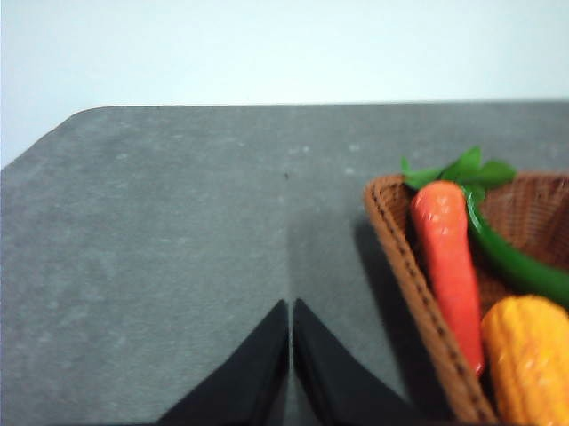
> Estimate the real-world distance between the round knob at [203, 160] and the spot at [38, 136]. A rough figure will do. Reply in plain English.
I can't find the round knob in this picture.
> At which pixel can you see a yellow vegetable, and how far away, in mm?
[529, 354], 201 mm
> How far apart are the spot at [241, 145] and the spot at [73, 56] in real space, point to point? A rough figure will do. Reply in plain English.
Approximately 346 mm.
